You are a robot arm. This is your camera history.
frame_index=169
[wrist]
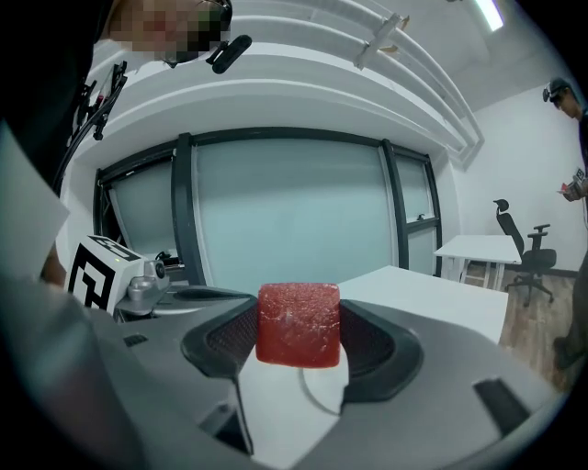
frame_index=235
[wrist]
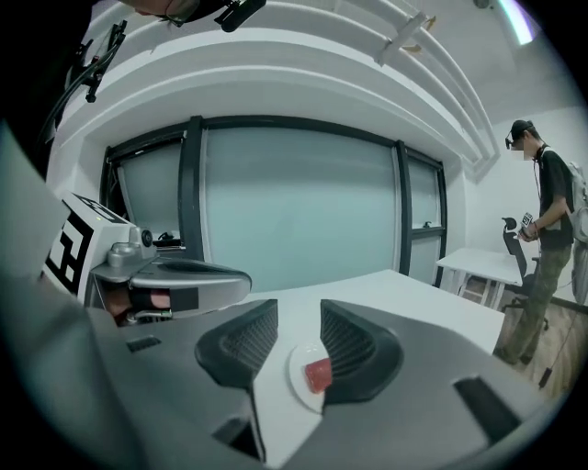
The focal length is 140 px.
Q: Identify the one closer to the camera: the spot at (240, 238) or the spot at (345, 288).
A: The spot at (345, 288)
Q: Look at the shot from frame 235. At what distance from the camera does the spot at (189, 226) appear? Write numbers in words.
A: Seventy centimetres
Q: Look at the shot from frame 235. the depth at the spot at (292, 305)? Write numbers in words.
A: Forty-six centimetres
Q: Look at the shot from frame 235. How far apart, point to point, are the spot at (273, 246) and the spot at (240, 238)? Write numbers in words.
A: Twenty-two centimetres
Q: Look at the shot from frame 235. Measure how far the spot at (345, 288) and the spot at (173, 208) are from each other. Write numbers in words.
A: One hundred twenty-six centimetres
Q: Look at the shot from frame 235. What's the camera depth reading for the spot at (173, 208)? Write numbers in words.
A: Eighty-four centimetres
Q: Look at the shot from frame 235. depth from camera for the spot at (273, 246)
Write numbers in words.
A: Ninety-two centimetres
